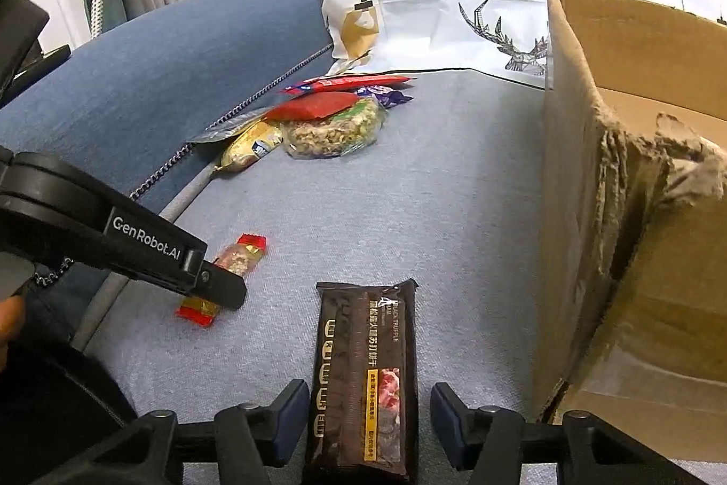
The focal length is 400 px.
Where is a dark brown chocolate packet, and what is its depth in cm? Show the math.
Pixel: (364, 377)
Edges: (315, 380), (414, 380)
Size in pixels = 414 − 315 = 99 px
True size ≈ 3.7 cm
Distance from the camera = focal length × true size / size in pixels = 400 × 3.7 / 99 = 14.9 cm
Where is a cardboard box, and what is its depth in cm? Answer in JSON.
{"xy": [668, 217], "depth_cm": 6.0}
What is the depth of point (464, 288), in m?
0.21
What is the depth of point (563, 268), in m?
0.11
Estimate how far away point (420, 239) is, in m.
0.24
